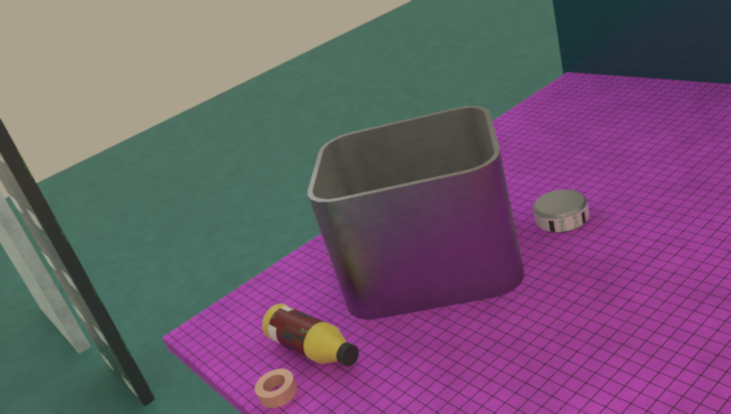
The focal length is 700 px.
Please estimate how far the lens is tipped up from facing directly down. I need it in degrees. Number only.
63
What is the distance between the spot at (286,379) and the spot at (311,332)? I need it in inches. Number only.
2.8
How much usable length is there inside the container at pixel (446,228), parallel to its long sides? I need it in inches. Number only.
10.3
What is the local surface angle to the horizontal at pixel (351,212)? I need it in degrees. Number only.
90
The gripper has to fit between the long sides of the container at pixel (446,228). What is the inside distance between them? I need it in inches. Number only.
8.7
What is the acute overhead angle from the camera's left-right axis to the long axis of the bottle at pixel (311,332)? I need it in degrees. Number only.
45
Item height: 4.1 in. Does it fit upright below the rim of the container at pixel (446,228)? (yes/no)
Yes.
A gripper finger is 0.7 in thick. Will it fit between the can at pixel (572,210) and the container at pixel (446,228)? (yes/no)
Yes.
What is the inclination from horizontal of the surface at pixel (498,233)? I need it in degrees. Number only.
90
